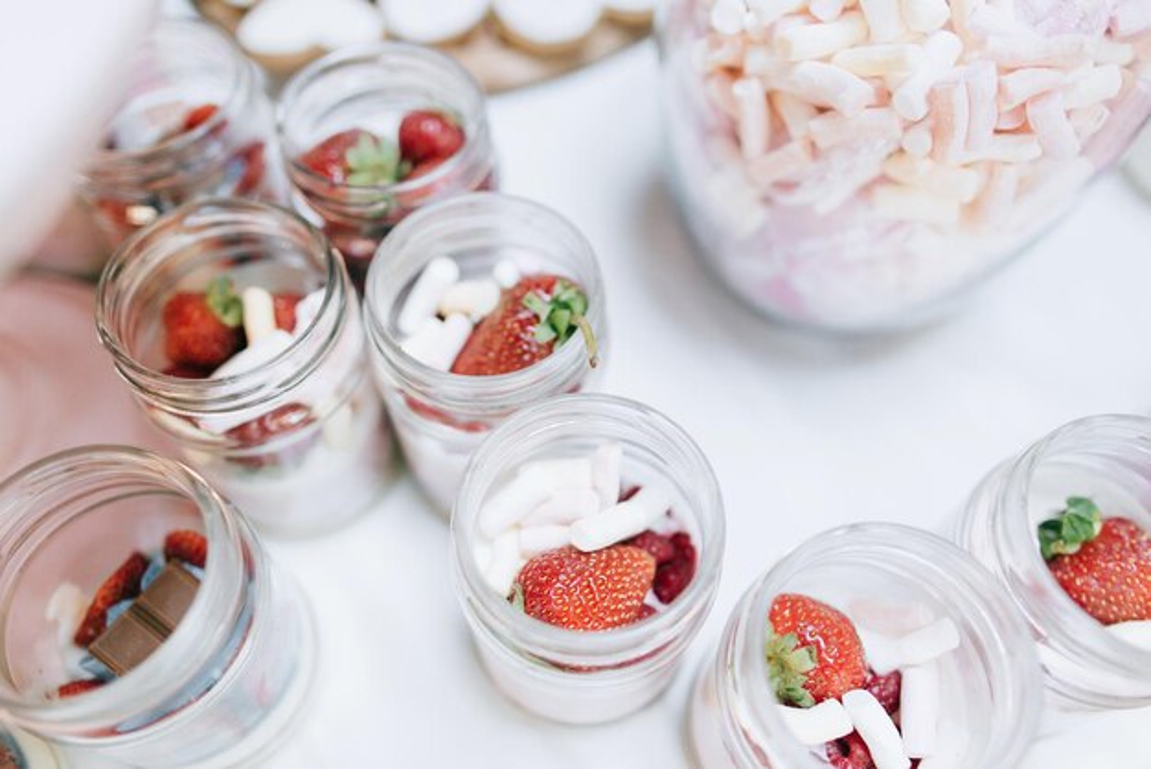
From the white marshmallow piece at x=532, y=492, how far is the whole strawberry at x=526, y=328 (centimeters)?
Answer:
It's about 4.7 cm.
What is the depth value of the red berry at x=587, y=587 (centimeters)?
Answer:
Around 43.6 cm.
Give me the depth of the spot at x=508, y=530. Use centimeters.
Answer:
Close to 46.3 cm.
Determine the distance from the clear jar rim at x=565, y=637 to the spot at x=508, y=530. Use centimeters.
Answer:
Best guess: 5.7 cm.
please estimate depth for the glass mason jar at x=274, y=401
Use centimeters.
Answer:
The camera is 46.5 cm from the glass mason jar at x=274, y=401.
distance camera the white marshmallow piece at x=532, y=492
Use centimeters.
Answer:
46.3 cm or so.
Between the red berry at x=587, y=587 and the glass mason jar at x=274, y=401, what's the distance (centimeters)?
Answer:
Just about 10.4 cm.
